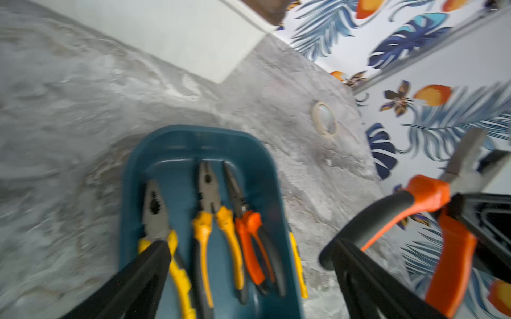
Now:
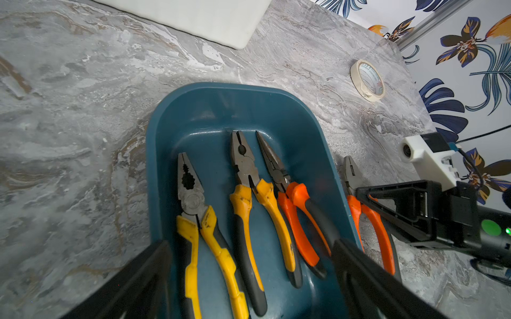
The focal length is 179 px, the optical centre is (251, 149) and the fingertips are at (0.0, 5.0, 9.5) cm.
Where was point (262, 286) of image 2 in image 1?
[211, 304]
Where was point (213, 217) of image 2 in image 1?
[175, 240]
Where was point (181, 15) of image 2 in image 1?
[166, 48]
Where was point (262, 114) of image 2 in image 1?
[229, 148]
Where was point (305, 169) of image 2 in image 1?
[261, 199]
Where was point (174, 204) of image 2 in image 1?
[139, 227]
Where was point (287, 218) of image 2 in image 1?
[241, 242]
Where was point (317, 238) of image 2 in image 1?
[263, 261]
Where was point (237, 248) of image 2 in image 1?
[193, 269]
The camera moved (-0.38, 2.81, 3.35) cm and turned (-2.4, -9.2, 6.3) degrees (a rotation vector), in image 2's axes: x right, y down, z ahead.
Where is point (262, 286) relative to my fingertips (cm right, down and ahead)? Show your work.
Same point in image 1: (211, 304)
Lens distortion: small
Without the rotation = (211, 304) rotated by (2.4, 9.2, -6.3) degrees = (257, 291)
Disparity in x = 257 - 262 = -5 px, too small to triangulate
Depth by eye ≈ 15.9 cm
Right of the camera ≈ 0.9 cm
Down from the camera ≈ 11.5 cm
From the fingertips = (right, down, depth) - fingertips = (0.9, 11.5, 15.9) - (0.0, 5.0, 9.5) = (0.9, 6.5, 6.4) cm
Between the fingers? no
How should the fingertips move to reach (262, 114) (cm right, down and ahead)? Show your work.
Same point in image 1: (229, 148)
Lens distortion: small
Without the rotation = (229, 148) rotated by (2.4, 9.2, -6.3) degrees = (257, 141)
Disparity in y = 141 - 114 = 27 px
Pixels from centre = 141 - 149 = -8 px
Depth = (focal length × move down - pixels from centre × move ahead) / disparity = (179 × 2.81 - (-8) × 3.35) / 27 = (502.99 - (-26.8)) / 27 = 529.79 / 27 = 19.6 cm
Right of the camera ≈ 1.2 cm
Down from the camera ≈ -3.6 cm
From the fingertips = (right, down, depth) - fingertips = (1.2, -3.6, 19.6) - (0.0, 5.0, 9.5) = (1.2, -8.6, 10.1) cm
Between the fingers? no
